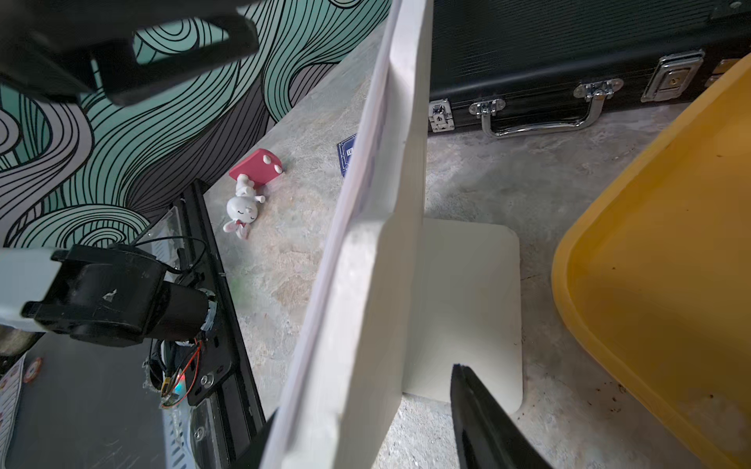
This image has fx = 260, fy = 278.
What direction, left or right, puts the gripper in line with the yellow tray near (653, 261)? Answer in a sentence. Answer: For alignment with the yellow tray near (653, 261), the direction of travel is right.
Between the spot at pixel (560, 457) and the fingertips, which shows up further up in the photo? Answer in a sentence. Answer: In the photo, the fingertips appear further up.
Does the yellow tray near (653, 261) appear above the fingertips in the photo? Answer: Yes.
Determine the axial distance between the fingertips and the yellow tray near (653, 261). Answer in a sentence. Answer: Only counting the approach direction, the yellow tray near (653, 261) is forward of the fingertip plane by 0.109 meters.
